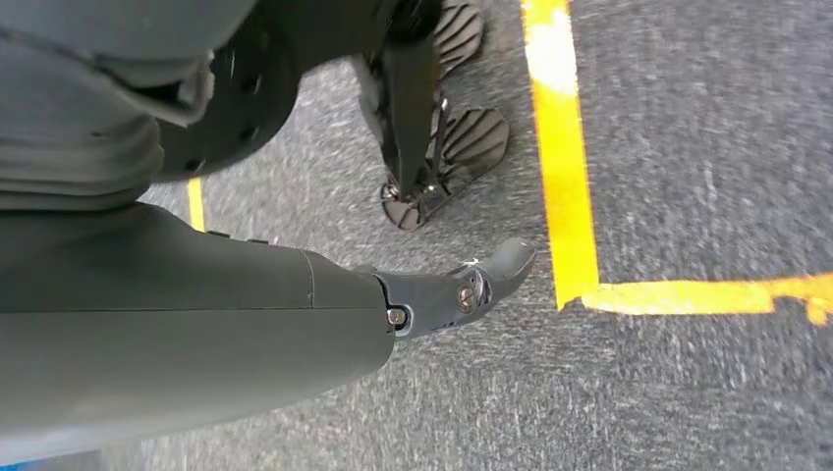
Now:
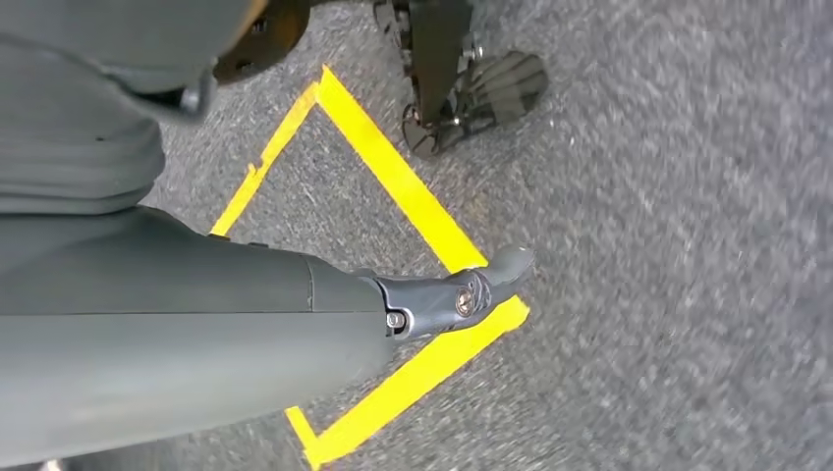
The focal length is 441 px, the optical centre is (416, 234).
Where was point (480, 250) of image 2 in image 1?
hidden
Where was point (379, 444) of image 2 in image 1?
out of view
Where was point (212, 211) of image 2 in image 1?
hidden
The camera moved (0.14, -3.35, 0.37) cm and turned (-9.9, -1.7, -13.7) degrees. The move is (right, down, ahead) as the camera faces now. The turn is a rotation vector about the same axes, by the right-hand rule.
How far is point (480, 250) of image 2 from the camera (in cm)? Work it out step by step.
Same point in image 1: hidden, so can't triangulate
Estimated depth: about 63.1 cm
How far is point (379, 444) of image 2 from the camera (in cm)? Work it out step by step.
Same point in image 1: out of view, so can't triangulate
Estimated depth: about 73.2 cm
